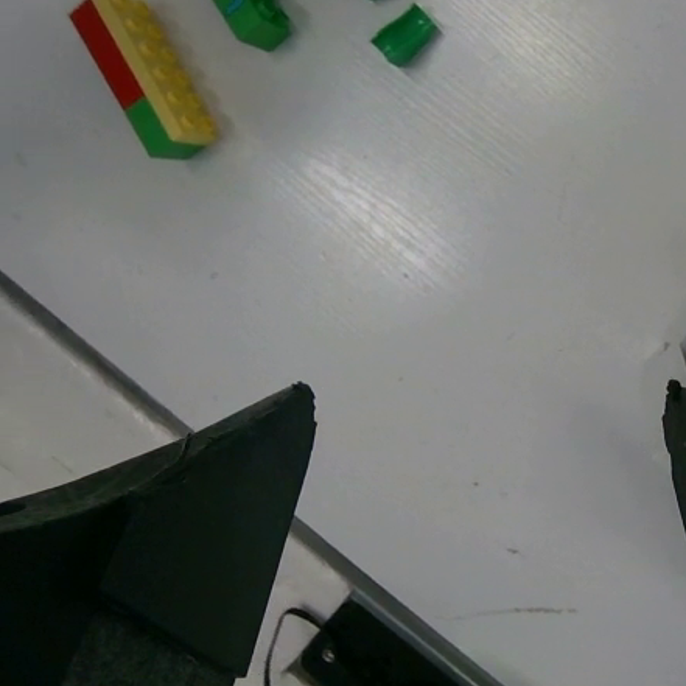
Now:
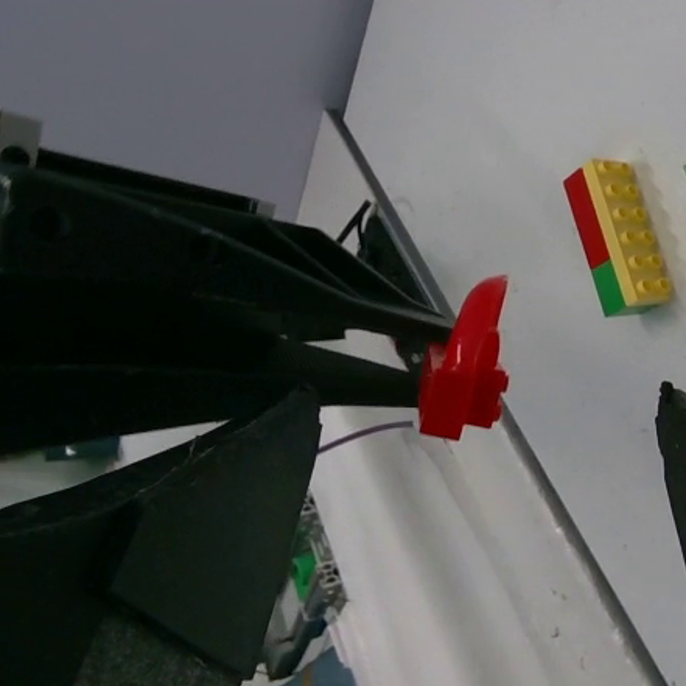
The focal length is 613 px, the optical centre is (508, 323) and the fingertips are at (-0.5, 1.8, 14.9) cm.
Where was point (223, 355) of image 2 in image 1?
out of view
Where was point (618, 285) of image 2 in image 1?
[159, 121]
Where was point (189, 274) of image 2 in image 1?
out of view
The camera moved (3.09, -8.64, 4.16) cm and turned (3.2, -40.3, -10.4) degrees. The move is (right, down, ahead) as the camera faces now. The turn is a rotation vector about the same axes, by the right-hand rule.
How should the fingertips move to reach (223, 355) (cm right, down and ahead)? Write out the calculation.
Match in image 1: out of view, so can't triangulate
Depth by eye ≈ 16.1 cm
Right of the camera = (x - centre x) * depth / focal length = (223 - 508) * 16.1 / 613 = -7.5 cm
Down from the camera = (y - centre y) * depth / focal length = (355 - 323) * 16.1 / 613 = 0.8 cm
From the fingertips = (right, down, depth) - fingertips = (-7.5, 0.8, 16.1) - (-0.5, 1.8, 14.9) = (-7.0, -1.0, 1.2) cm
Would the fingertips close on that exact spot? no
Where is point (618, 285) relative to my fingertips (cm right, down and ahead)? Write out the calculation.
Match in image 1: (159, 121)
Lens distortion: small
Corrected for the turn = (159, 121) rotated by (-3.2, 40.3, 10.4) degrees = (657, 162)
Shift in y = 162 - 285 = -123 px
Pixels from centre = 162 - 323 = -161 px
Depth = (focal length * move down - pixels from centre * move ahead) / shift = (613 * (-8.64) - (-161) * 4.16) / (-123) = (-5296.32 - (-669.76)) / (-123) = -4626.56 / (-123) = 37.6 cm
Right of the camera = (x - centre x) * depth / focal length = (618 - 508) * 37.6 / 613 = 6.7 cm
Down from the camera = (y - centre y) * depth / focal length = (285 - 323) * 37.6 / 613 = -2.3 cm
From the fingertips = (right, down, depth) - fingertips = (6.7, -2.3, 37.6) - (-0.5, 1.8, 14.9) = (7.2, -4.1, 22.7) cm
Would the fingertips close on that exact spot? no
